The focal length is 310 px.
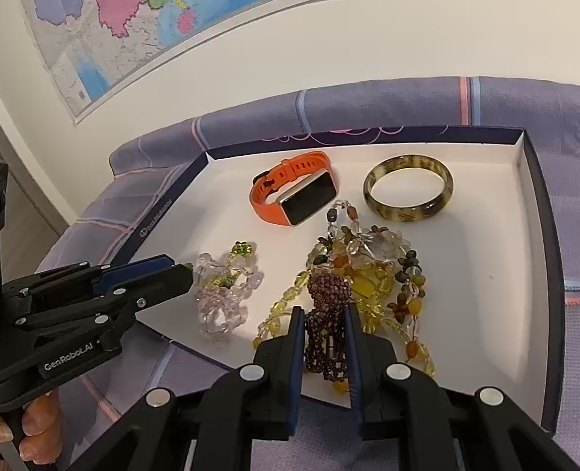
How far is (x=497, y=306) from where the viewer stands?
119 mm

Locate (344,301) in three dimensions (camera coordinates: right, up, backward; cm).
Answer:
(2.2, -2.7, -12.1)

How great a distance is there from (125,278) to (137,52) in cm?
37.2

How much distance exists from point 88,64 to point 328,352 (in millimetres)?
621

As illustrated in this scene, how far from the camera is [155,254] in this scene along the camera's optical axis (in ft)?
0.820

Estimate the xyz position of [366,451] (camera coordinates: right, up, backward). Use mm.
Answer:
(30, -91, -101)

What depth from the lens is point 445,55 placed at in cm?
20.8

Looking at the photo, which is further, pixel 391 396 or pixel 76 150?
pixel 76 150

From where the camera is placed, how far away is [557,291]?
3.34 inches

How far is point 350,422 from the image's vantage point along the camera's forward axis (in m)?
0.114

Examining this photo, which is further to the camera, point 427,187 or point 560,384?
point 427,187

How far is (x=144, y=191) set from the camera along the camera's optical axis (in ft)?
1.234

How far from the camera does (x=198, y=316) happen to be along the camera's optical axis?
190mm

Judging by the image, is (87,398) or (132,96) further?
(132,96)

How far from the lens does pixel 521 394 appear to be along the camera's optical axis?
0.281ft

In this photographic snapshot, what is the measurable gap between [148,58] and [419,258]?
441 mm

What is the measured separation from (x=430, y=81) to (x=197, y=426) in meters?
0.286

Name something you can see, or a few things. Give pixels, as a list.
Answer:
- purple bracelet [326, 334]
